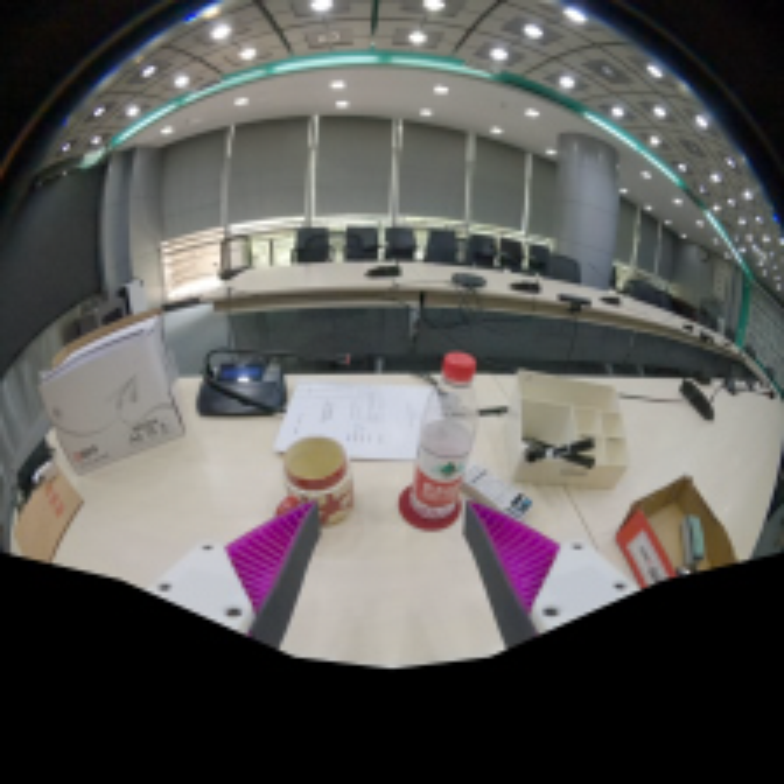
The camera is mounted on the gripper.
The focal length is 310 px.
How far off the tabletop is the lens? 35.6 cm
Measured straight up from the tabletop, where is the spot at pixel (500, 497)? 2.4 cm
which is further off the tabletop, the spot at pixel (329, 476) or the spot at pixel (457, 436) the spot at pixel (457, 436)
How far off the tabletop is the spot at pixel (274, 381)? 4.1 cm
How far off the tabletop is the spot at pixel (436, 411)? 17.7 cm
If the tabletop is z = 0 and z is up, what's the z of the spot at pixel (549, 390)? 9.2 cm
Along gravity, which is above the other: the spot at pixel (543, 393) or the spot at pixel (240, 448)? the spot at pixel (543, 393)
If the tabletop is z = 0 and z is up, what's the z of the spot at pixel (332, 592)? 0.0 cm
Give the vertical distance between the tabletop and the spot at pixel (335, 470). 9.4 cm
